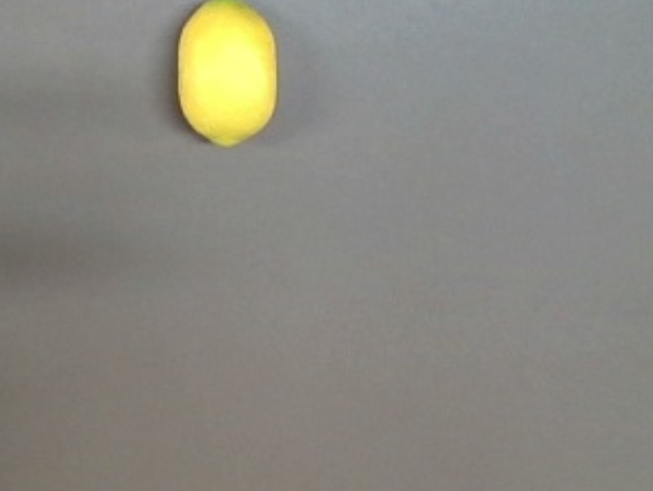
Please compute the straight-line distance between the point at [582, 465] and the point at [375, 1]. Answer in millimetres. A rough figure will do. Number only. Answer: 363
the point at [582, 465] or the point at [375, 1] nearer to camera Answer: point at [375, 1]
is the camera less than 420 mm away from the point at [235, 181]
Return a boolean. Answer: False
Compute the norm of the vector from the point at [353, 197] to the point at [195, 251]. Answer in millimetres. A rough figure will do. Number only. Answer: 111
